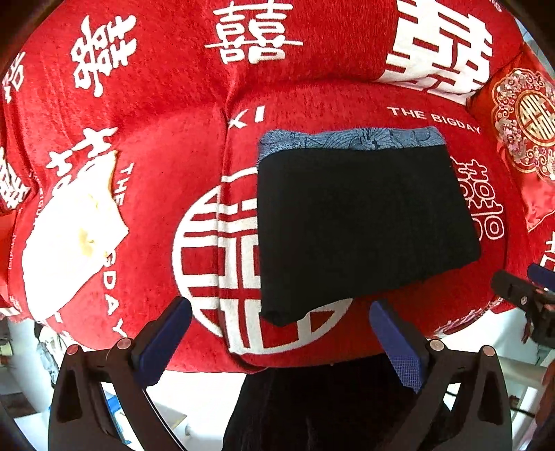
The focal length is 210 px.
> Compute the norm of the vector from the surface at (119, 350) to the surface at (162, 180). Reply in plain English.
The surface at (119, 350) and the surface at (162, 180) sit about 13.3 in from each other.
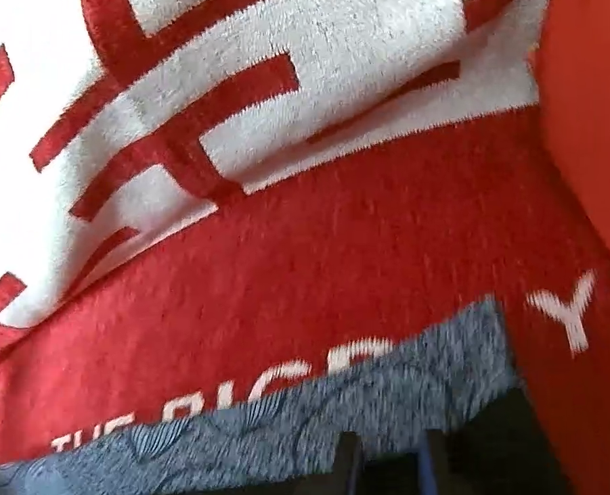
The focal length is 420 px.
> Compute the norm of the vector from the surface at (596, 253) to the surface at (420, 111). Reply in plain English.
The surface at (596, 253) and the surface at (420, 111) sit about 4.2 in from each other.
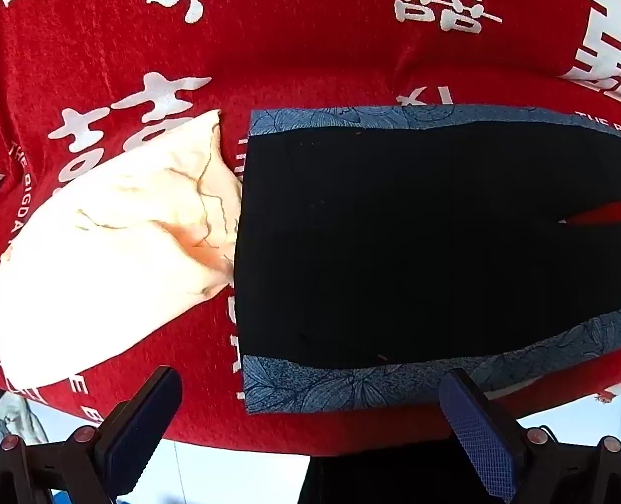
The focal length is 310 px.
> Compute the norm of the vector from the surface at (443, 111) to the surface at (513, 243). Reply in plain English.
The surface at (443, 111) and the surface at (513, 243) sit about 8.0 in from each other.
